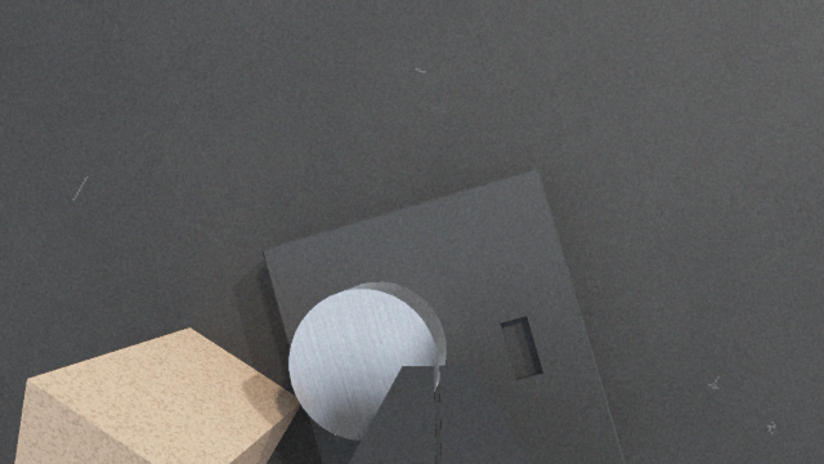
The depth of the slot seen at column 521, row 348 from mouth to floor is 3 millimetres.
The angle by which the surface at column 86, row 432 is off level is 29 deg.
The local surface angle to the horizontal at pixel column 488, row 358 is 0 deg.
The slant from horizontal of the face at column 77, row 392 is 90 deg.
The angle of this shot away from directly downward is 8 deg.
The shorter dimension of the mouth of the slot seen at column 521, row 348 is 7 millimetres.
